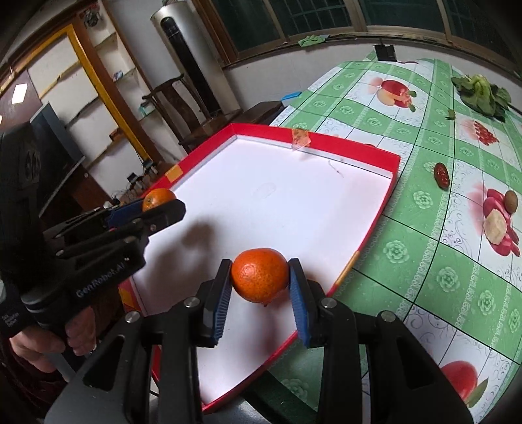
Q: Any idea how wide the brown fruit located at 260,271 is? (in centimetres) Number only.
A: 3.3
